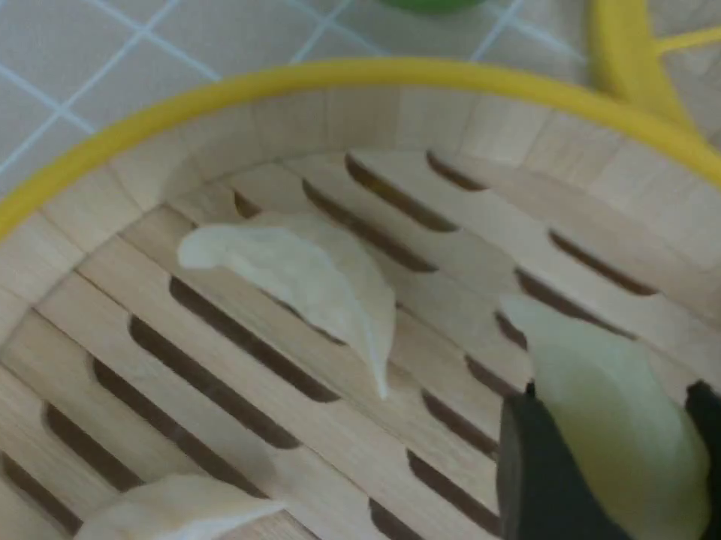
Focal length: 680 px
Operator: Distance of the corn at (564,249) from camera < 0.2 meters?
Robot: I don't see the corn anywhere in the frame.
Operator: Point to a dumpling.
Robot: (575,352)
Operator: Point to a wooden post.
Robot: I don't see any wooden post in this image.
